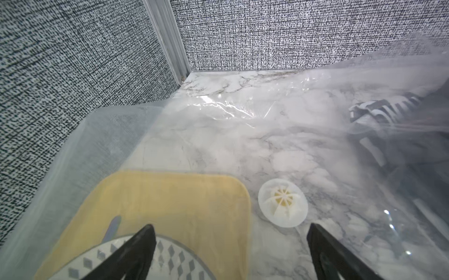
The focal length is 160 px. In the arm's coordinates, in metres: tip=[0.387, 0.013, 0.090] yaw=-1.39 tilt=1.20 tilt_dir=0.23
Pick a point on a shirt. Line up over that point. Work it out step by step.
Shirt: pixel (400, 150)
Where the gripper would land: (239, 254)
Error right in the image ≈ 0.212 m
Error up in the image ≈ 0.101 m
Image right, in the arm's axes = (cos(yaw), sin(yaw)) = (cos(-1.39), sin(-1.39)) = (0.180, -0.984)
Image up, in the arm's axes = (-sin(yaw), cos(yaw)) = (0.984, 0.180)
Move = error right · image right + error up · image up = 0.212 · (0.180, -0.984) + 0.101 · (0.984, 0.180) = (0.138, -0.190) m
Target = tip + move = (0.387, 0.013) + (0.138, -0.190) = (0.525, -0.177) m
Length of the move = √(0.138² + (-0.190)²) = 0.235 m
Lined up to begin with (within 0.02 m)? 0.235 ≥ 0.02, so no
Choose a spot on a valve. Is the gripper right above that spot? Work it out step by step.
Valve: pixel (283, 203)
Where the gripper would land: (239, 254)
Error right in the image ≈ 0.053 m
Error up in the image ≈ 0.045 m
Image right, in the arm's axes = (cos(yaw), sin(yaw)) = (cos(-1.39), sin(-1.39)) = (0.180, -0.984)
Image up, in the arm's axes = (-sin(yaw), cos(yaw)) = (0.984, 0.180)
Move = error right · image right + error up · image up = 0.053 · (0.180, -0.984) + 0.045 · (0.984, 0.180) = (0.054, -0.044) m
Target = tip + move = (0.387, 0.013) + (0.054, -0.044) = (0.441, -0.031) m
Length of the move = √(0.054² + (-0.044)²) = 0.070 m
Lined up (within 0.02 m)? 0.070 ≥ 0.02, so no
